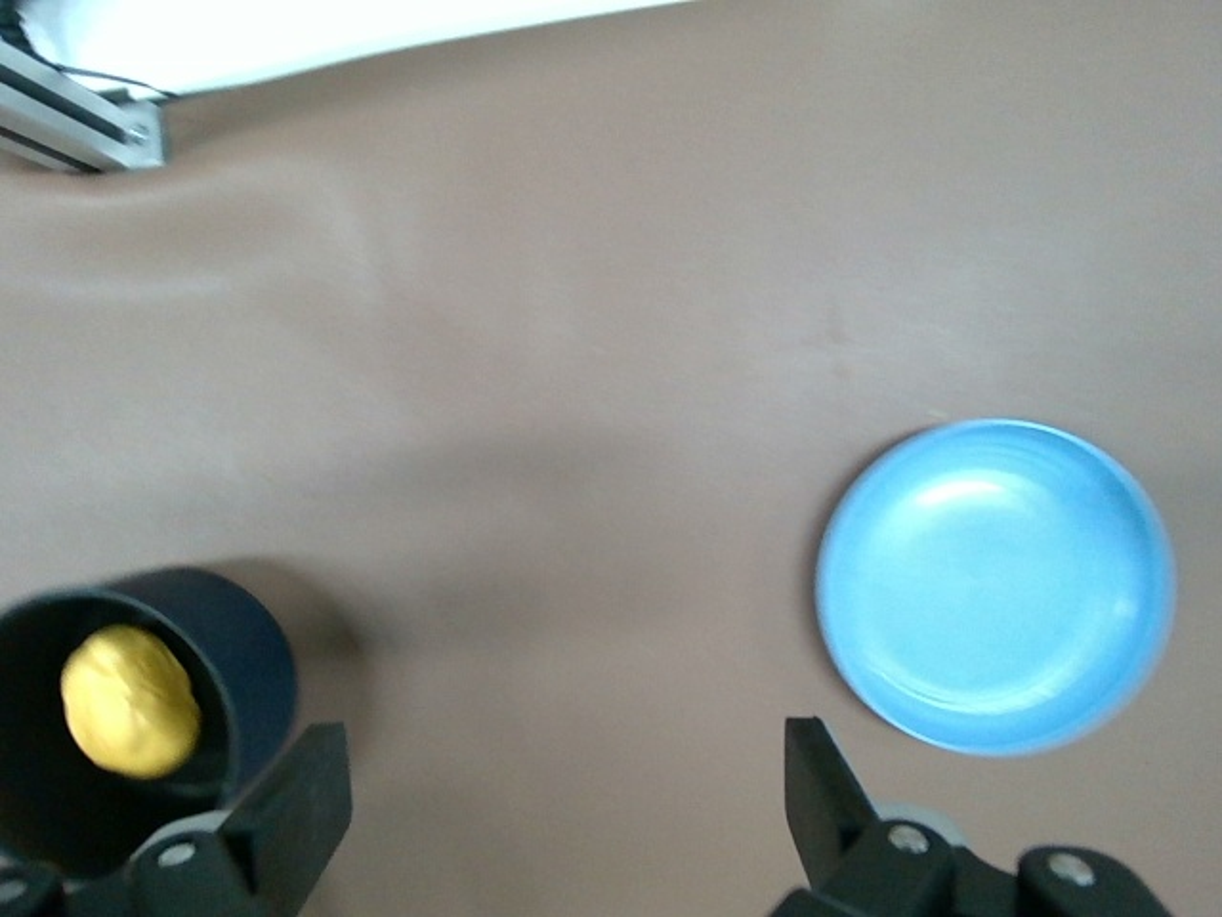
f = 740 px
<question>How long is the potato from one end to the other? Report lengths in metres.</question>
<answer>Around 0.096 metres, longest side.</answer>
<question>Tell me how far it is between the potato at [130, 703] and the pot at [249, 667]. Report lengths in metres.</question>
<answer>I get 0.081 metres.</answer>
